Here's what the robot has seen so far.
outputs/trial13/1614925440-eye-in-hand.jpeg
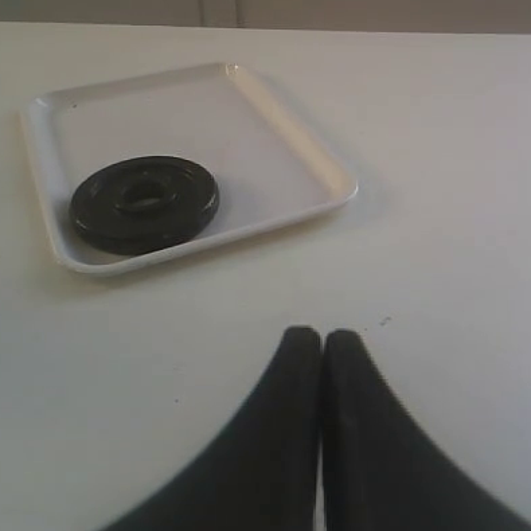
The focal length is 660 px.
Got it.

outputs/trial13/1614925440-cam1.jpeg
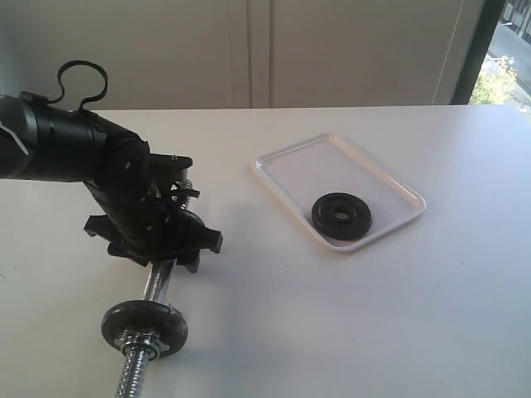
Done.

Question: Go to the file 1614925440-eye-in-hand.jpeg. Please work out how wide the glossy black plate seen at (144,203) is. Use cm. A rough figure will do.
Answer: approximately 9 cm

